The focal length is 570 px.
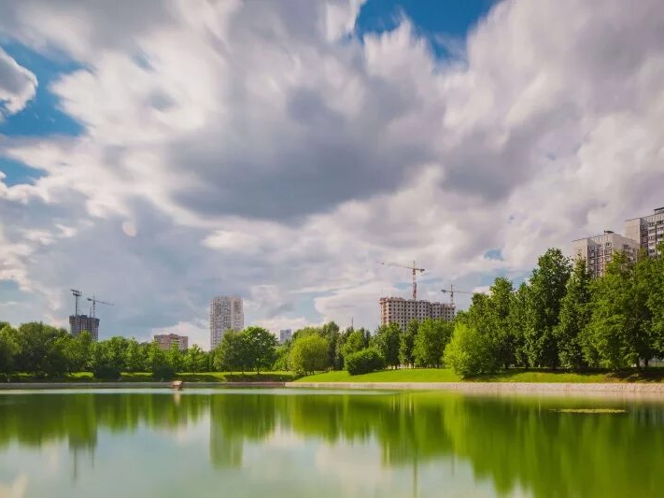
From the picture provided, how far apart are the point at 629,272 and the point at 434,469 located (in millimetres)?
54859

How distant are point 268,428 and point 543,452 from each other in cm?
1423

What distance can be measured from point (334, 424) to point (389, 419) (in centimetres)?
394

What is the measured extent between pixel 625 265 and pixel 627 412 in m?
37.1

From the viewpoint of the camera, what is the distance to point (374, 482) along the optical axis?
50.2 ft

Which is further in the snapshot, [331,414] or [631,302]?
[631,302]

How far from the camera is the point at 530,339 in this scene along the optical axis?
2739 inches

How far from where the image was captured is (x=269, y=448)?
71.6ft

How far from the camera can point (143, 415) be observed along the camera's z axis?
37.1 meters

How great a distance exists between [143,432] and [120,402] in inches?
1037

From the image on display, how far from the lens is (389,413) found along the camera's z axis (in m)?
36.0

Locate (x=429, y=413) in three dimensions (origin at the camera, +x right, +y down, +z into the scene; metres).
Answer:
(5.99, 10.13, 34.96)

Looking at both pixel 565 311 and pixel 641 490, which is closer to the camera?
pixel 641 490

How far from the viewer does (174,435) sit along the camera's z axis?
2617 centimetres

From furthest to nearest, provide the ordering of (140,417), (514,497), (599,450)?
(140,417)
(599,450)
(514,497)

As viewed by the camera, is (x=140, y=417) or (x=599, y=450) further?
(x=140, y=417)

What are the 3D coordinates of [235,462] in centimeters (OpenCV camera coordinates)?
(-316, 700, 1873)

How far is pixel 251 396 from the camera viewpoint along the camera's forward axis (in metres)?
60.9

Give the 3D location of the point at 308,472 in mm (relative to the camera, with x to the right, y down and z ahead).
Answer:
(-692, 6620, 16870)

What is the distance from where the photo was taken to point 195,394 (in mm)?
67394

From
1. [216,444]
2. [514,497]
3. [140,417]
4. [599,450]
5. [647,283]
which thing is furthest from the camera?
[647,283]

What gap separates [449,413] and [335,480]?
20322mm

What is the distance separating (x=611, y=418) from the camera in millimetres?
28997
